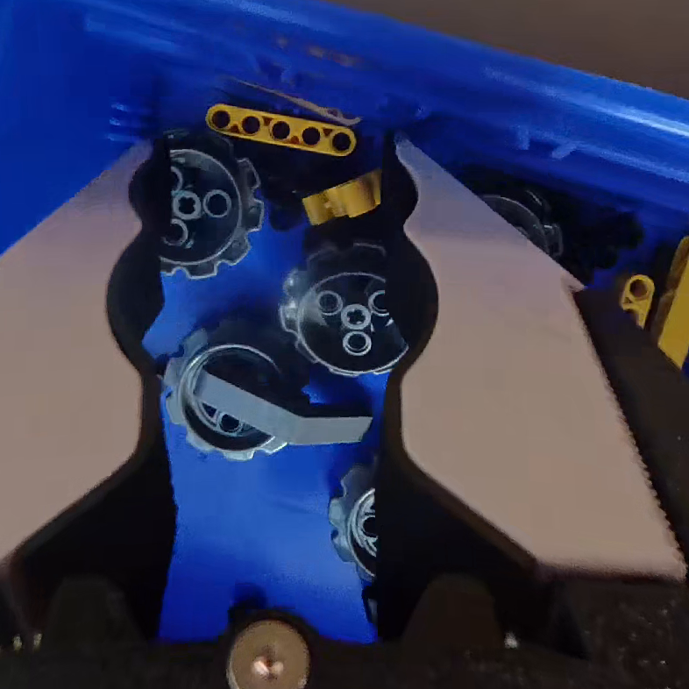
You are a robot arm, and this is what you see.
Looking at the spot at (501, 145) and the spot at (426, 239), what sits nearer the lens is the spot at (426, 239).
The direct distance between the spot at (145, 420) and the spot at (501, 145) works out to 0.091 m.
In terms of distance to the camera, between the spot at (640, 306) and the spot at (476, 441) the larger belongs to the spot at (640, 306).
Of the spot at (275, 496) and the spot at (145, 420), the one in front from the camera's view is the spot at (145, 420).
